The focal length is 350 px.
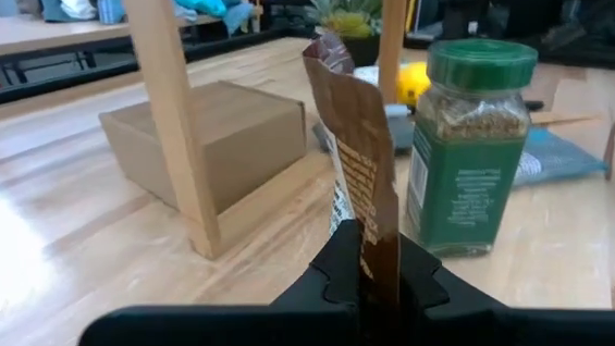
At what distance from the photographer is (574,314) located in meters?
0.03

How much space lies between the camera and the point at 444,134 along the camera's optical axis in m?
0.15

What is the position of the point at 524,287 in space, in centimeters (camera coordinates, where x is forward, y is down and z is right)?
(17.2, 5.8, 11.0)

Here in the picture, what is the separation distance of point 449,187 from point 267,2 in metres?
2.46

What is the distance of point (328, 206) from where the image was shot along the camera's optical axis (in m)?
0.24

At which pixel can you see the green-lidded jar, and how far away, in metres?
[467, 143], 0.154 metres

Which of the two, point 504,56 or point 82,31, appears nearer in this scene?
point 504,56

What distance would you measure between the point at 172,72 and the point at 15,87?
44.3 centimetres

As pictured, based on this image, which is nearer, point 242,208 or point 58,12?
point 242,208

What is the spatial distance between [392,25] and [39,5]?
1580 millimetres

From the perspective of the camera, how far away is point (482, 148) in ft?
0.51

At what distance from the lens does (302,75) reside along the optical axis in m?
0.54

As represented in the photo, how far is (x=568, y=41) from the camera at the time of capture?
52.3cm

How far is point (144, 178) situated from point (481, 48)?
0.759 ft

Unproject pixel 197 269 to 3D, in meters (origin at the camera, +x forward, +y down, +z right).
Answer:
(0.196, 0.053, -0.061)

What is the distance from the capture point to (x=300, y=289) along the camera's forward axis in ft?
0.21

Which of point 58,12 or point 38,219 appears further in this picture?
point 58,12

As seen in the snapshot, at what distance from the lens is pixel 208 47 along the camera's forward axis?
2.172 ft
